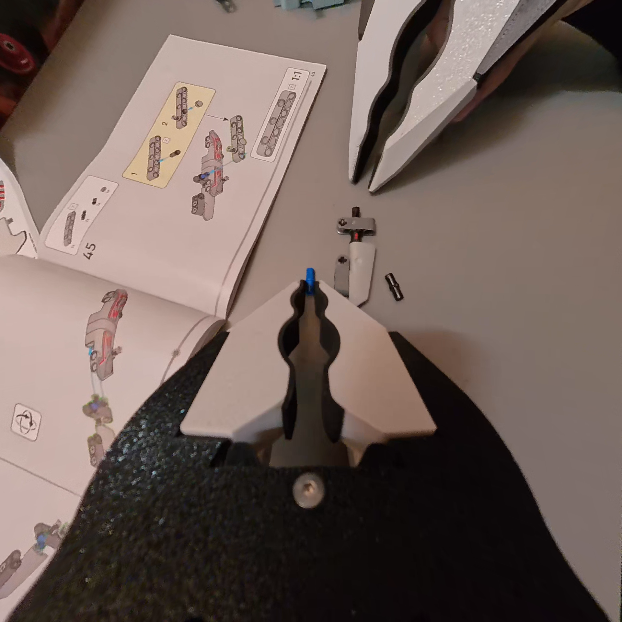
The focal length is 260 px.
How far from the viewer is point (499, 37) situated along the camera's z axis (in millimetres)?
109

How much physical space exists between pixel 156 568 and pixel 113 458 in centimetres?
2.8

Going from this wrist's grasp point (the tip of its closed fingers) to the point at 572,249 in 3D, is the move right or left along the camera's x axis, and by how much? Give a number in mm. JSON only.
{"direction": "right", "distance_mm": 153}

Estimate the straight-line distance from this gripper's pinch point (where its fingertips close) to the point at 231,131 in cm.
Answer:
12.5

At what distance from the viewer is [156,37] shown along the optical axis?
7.97 inches

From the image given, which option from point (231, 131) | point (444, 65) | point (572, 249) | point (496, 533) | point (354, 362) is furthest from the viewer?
point (231, 131)

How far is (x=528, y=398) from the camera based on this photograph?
0.14 meters

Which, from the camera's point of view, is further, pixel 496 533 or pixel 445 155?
pixel 445 155

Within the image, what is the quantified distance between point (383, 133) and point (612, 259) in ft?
0.51

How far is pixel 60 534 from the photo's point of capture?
127 mm

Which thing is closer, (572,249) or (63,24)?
(572,249)

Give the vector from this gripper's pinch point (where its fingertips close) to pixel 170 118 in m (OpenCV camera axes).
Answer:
(-0.099, -0.121, 0.031)

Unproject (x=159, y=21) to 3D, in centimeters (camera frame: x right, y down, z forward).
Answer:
(-12.0, -22.9, 20.6)

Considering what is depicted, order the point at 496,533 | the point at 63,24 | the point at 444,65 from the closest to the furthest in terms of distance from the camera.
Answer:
the point at 496,533, the point at 444,65, the point at 63,24

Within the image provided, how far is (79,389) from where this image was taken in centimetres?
12.6

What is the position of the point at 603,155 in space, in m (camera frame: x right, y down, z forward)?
(0.185, -0.098, 0.166)

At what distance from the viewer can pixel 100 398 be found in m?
0.12

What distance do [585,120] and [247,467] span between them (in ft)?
0.91

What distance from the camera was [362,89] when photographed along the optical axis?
14.1cm

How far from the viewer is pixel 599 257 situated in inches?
5.95

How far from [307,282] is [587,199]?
0.588ft

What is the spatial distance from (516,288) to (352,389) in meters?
0.13

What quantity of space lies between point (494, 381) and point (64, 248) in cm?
26.0

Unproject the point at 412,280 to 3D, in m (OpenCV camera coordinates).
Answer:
(0.059, -0.018, 0.153)

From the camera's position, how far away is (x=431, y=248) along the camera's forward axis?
15.6cm

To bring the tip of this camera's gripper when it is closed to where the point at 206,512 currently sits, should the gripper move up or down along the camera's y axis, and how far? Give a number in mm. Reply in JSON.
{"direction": "down", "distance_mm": 51}

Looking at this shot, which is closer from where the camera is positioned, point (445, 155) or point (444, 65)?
point (444, 65)
